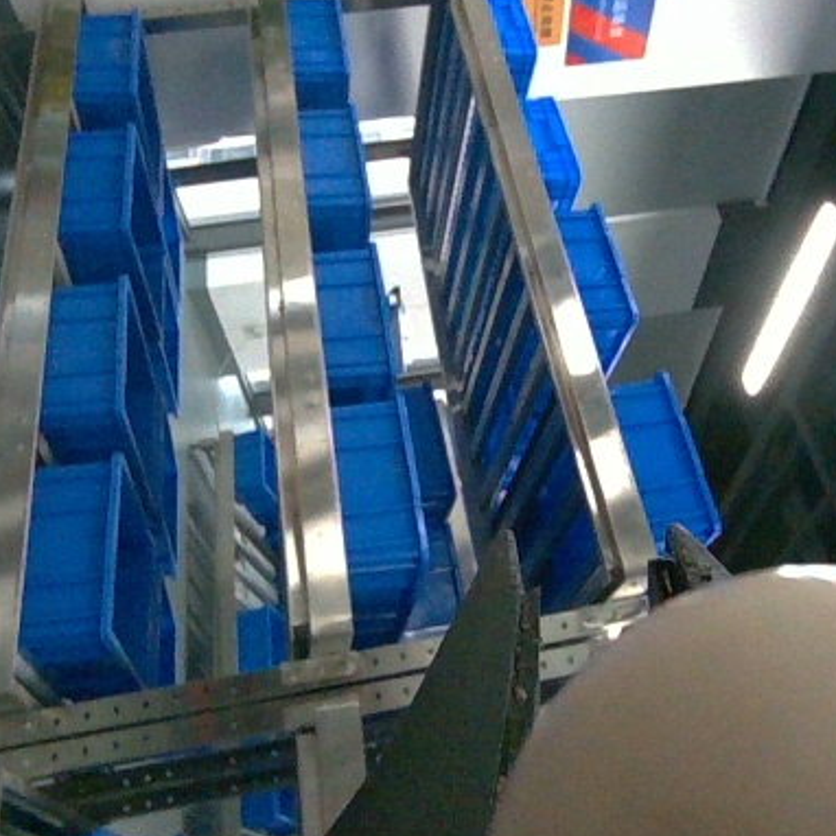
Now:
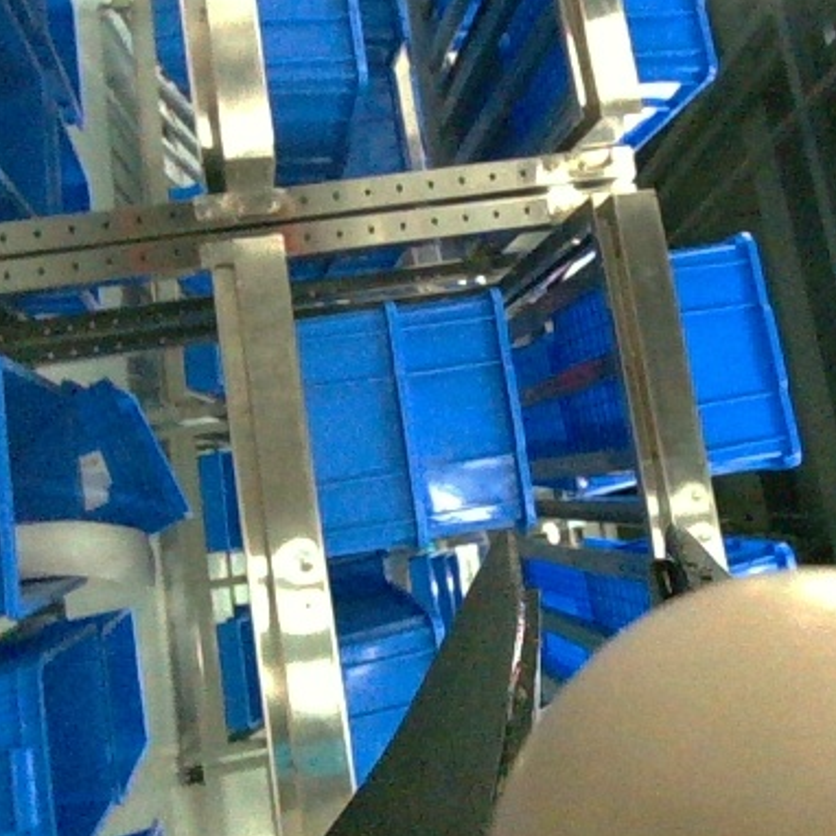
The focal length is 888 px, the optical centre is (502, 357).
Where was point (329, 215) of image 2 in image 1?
[397, 674]
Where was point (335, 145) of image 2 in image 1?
[401, 603]
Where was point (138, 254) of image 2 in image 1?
[232, 719]
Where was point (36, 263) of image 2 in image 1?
[142, 732]
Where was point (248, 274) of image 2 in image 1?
[328, 739]
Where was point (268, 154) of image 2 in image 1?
[346, 626]
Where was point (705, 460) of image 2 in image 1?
out of view
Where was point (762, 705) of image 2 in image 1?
out of view
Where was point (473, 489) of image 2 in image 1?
out of view
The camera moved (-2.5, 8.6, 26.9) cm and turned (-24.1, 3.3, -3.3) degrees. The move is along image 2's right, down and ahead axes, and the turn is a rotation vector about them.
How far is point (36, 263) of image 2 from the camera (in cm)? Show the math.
In image 1: (142, 732)
Lens distortion: small
Without the rotation = (142, 732) rotated by (24.1, -3.3, 3.3) degrees = (101, 321)
Shift in x = 101 - 36 = 65 px
Pixels from centre = 101 - 502 = -401 px
Depth = (focal length * move right - pixels from centre * move ahead) / shift = (888 * (-2.5) - (-401) * 26.9) / 65 = (-2220 - (-10786.9)) / 65 = 8566.9 / 65 = 131.8 cm
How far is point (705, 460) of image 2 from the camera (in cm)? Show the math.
In image 1: out of view, so can't triangulate
Depth ~ 124.6 cm
